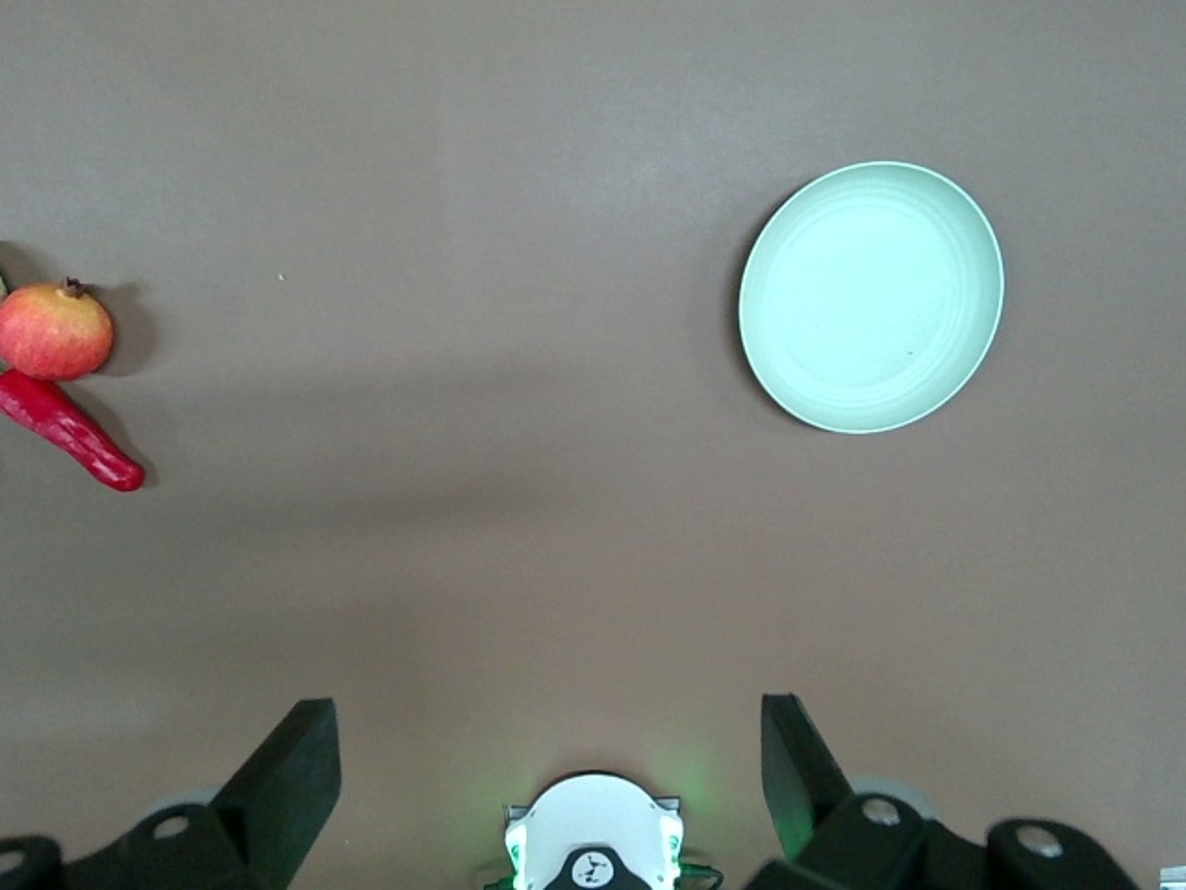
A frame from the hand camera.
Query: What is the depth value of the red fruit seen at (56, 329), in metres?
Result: 0.565 m
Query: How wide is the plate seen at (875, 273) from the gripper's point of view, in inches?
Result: 8.8 in
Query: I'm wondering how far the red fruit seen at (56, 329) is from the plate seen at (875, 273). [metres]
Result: 0.671 m
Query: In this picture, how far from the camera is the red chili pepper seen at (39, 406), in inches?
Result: 23.4 in
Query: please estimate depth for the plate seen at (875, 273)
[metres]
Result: 0.608 m
